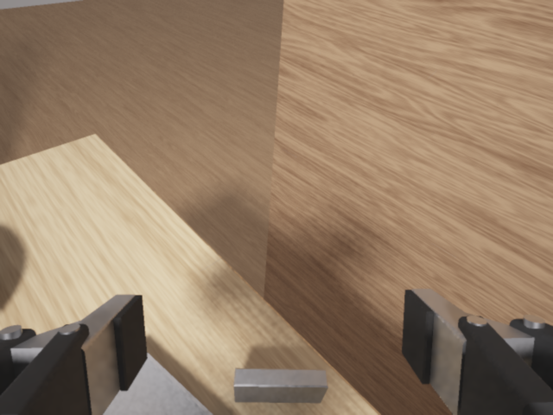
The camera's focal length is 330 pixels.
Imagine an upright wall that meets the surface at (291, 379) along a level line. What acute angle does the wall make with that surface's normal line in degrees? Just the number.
0
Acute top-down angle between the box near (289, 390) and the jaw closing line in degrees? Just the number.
1
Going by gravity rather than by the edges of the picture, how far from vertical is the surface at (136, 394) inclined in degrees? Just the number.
90
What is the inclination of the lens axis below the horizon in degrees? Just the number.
44
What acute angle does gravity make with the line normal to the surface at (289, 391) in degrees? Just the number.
89
